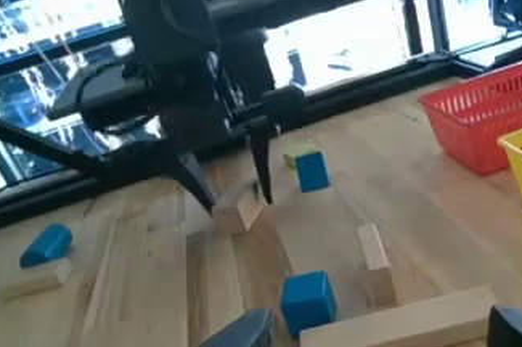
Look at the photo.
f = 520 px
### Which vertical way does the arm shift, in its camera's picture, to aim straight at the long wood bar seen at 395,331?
Down

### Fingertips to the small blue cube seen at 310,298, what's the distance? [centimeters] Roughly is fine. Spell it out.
Twenty-two centimetres

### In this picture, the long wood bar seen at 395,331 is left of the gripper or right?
Right

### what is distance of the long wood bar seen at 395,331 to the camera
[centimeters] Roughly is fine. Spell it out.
Thirty-one centimetres

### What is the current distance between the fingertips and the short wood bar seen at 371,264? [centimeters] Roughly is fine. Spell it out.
Twenty-four centimetres

